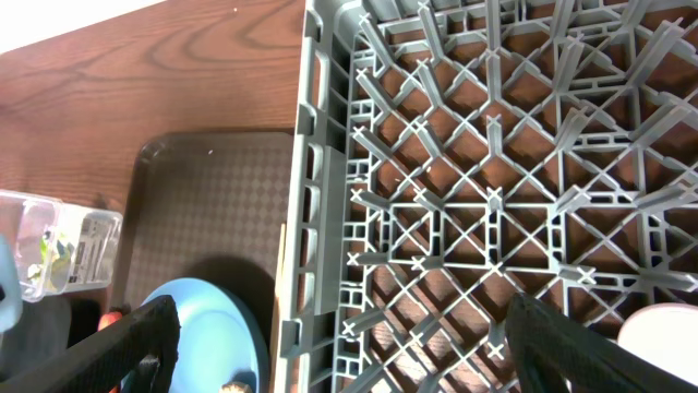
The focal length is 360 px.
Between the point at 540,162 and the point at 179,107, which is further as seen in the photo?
the point at 179,107

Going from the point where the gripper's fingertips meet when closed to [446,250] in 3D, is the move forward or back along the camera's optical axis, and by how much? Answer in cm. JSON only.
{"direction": "forward", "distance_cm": 23.4}

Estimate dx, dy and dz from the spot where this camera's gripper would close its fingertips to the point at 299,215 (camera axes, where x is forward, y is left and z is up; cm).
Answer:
(21.0, 3.9, 1.7)

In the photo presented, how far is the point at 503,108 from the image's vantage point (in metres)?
0.333

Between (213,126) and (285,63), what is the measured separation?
5.28 inches

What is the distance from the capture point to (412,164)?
36.5 centimetres

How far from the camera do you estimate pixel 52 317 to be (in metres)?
0.500

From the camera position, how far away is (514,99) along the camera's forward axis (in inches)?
13.12

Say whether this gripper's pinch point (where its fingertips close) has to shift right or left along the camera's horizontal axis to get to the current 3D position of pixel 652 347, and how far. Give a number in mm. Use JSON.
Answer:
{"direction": "right", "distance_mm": 169}

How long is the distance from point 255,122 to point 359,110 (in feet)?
0.485

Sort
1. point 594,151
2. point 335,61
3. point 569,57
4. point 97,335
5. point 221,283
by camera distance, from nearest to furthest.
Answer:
point 97,335, point 569,57, point 594,151, point 335,61, point 221,283

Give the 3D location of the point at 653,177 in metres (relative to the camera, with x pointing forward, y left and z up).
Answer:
(0.278, -0.245, 0.014)

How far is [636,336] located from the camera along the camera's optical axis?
7.84 inches

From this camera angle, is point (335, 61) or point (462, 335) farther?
point (335, 61)

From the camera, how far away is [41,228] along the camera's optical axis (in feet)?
2.026

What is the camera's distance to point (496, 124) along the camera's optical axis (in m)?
0.253

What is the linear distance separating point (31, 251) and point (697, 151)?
35.45 inches

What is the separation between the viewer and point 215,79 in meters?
0.507

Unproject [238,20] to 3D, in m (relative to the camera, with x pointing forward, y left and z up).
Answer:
(0.507, 0.155, 0.252)

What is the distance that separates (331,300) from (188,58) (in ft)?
1.414

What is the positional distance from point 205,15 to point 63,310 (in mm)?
474

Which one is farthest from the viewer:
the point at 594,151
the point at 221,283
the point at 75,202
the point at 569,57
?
the point at 75,202

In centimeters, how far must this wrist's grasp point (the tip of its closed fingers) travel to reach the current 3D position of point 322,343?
26.5

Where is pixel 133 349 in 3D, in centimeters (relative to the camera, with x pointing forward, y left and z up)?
(6.6, 4.0, -2.9)

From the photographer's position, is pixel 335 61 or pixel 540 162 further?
pixel 335 61

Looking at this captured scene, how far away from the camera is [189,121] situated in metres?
0.514

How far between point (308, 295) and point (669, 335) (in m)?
0.245
